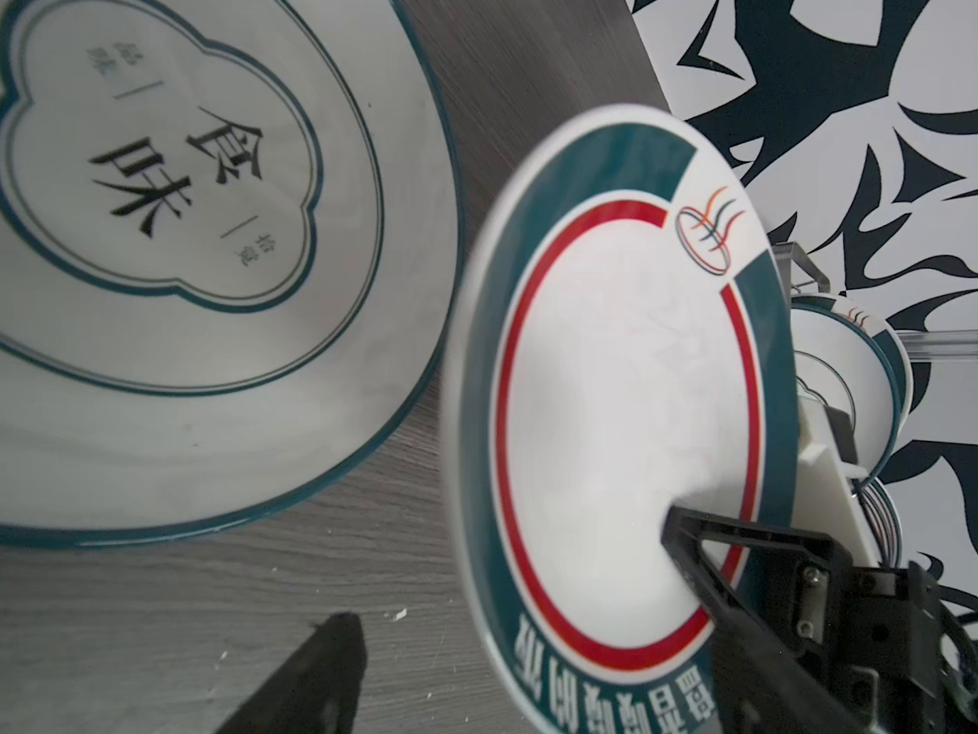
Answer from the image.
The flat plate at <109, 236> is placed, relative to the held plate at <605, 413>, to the left in this shot.
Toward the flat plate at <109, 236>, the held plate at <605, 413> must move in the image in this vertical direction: up.
